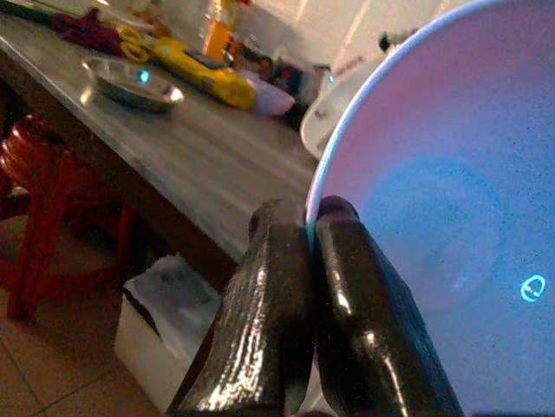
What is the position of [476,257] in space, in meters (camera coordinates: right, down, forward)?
(0.079, 0.023, 0.137)

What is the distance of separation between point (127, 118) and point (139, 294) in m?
0.499

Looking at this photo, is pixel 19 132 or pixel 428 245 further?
pixel 19 132

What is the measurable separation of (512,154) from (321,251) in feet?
0.329

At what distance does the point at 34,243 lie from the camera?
0.832 m

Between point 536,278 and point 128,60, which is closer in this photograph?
point 536,278

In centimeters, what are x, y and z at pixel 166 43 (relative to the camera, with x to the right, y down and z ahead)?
(-26.6, -37.7, 84.2)

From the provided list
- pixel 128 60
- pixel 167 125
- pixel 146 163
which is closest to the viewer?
pixel 146 163

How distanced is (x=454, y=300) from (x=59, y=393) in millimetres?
1002

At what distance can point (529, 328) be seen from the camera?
138mm

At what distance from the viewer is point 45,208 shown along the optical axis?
2.666ft

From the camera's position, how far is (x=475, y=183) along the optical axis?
0.432 ft

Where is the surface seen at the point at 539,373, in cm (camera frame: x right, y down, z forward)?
(10.3, 6.8, 13.5)

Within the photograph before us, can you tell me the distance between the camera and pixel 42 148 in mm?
801

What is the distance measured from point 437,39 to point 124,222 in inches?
40.82

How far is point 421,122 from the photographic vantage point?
4.57 inches

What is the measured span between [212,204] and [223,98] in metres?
0.476

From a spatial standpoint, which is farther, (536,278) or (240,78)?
(240,78)

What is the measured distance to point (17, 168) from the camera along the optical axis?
32.22 inches

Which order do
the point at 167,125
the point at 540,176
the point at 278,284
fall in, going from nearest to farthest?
1. the point at 278,284
2. the point at 540,176
3. the point at 167,125

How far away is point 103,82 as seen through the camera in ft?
1.681

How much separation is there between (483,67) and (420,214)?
52 millimetres

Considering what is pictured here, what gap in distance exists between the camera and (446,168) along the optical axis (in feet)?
0.421
